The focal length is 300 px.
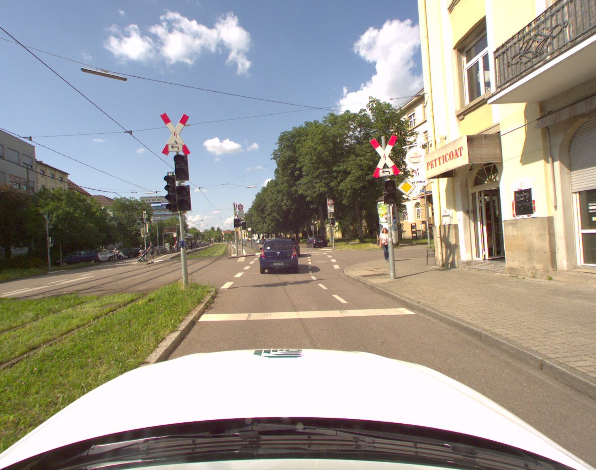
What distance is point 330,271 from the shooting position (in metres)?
13.5

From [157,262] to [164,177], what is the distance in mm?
18777

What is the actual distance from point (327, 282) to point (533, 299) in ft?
17.9

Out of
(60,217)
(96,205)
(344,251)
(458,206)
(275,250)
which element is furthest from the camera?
(96,205)

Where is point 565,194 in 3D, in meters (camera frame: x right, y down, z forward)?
(5.95, -0.90, 7.23)

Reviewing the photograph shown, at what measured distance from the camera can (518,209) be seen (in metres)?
8.10

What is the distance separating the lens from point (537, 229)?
759 cm

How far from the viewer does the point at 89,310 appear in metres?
6.53

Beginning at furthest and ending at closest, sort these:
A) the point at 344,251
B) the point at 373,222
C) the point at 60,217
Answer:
the point at 373,222 → the point at 60,217 → the point at 344,251

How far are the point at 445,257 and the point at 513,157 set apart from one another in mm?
4130

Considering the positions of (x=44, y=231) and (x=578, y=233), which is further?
(x=44, y=231)

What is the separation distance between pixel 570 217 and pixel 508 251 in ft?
5.24

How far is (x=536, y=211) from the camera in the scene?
303 inches

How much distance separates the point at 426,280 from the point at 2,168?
6068cm

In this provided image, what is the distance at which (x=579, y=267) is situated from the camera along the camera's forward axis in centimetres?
710

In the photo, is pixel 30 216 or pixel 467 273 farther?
pixel 30 216

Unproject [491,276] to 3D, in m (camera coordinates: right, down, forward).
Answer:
(5.14, 1.10, 8.46)

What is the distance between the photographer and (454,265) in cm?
1083

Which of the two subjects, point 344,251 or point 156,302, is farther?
point 344,251

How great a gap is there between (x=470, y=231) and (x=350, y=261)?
24.0ft

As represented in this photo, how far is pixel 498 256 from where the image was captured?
10433mm

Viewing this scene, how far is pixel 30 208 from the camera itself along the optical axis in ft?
93.2

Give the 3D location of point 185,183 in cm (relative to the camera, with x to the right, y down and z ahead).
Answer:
(-345, -155, 875)
